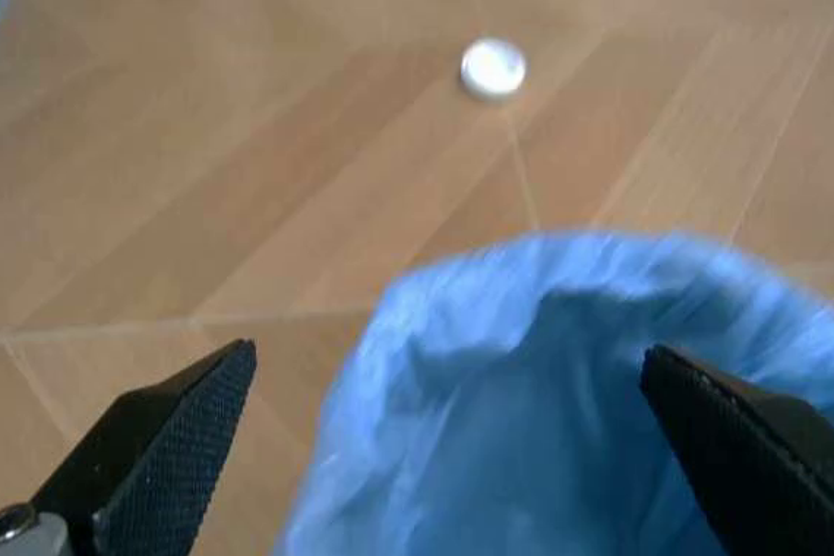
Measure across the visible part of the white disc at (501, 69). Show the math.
True size ≈ 10.1 cm
Edge pixels: (461, 64), (525, 72)
Size in pixels = √((525 − 461)² + (72 − 64)²) = 64 px
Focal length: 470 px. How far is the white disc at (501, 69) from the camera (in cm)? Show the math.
Distance from the camera = focal length × true size / size in pixels = 470 × 10.1 / 64 = 74.2 cm
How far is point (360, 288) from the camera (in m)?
0.545
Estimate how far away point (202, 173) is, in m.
0.629
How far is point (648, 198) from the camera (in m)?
0.625
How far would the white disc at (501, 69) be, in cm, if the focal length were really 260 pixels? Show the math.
Distance from the camera = focal length × true size / size in pixels = 260 × 10.1 / 64 = 41.0 cm
